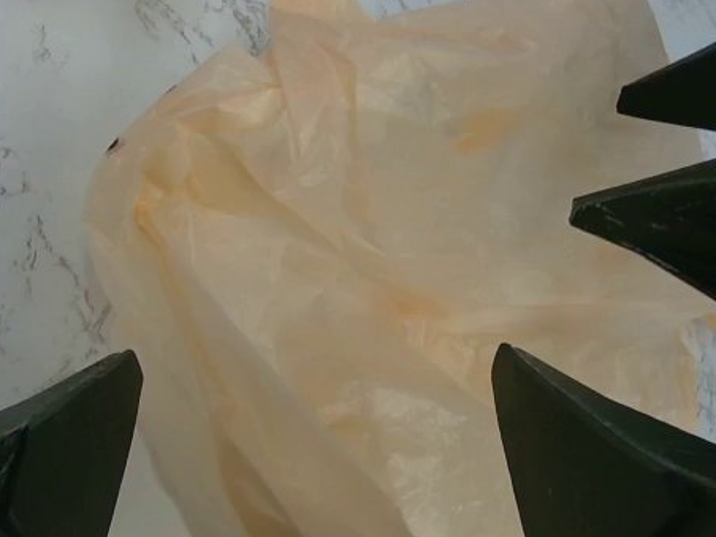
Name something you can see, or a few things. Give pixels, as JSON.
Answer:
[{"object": "plastic bag", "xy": [437, 254]}]

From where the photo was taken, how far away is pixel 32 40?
10.33 inches

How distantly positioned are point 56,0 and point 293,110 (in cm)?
16.3

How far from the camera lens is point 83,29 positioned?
277mm

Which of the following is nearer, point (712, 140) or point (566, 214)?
point (566, 214)

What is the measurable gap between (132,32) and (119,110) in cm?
4.5

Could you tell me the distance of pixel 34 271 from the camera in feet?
0.759

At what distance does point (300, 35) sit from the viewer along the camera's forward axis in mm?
204

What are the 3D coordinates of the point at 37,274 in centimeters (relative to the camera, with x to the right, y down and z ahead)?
(-12.4, 0.2, 23.2)

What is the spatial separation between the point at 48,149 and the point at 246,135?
0.116 m

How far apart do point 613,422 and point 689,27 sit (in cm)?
68.8

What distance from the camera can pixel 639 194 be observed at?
0.773ft

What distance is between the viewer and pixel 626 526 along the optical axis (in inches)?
3.37

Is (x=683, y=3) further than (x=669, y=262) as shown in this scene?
Yes

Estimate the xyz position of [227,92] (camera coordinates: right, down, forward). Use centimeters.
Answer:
(-3.9, -5.2, 18.3)

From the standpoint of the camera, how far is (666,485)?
0.077 m

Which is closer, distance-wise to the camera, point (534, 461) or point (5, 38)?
point (534, 461)

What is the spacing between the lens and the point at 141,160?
17.6 cm
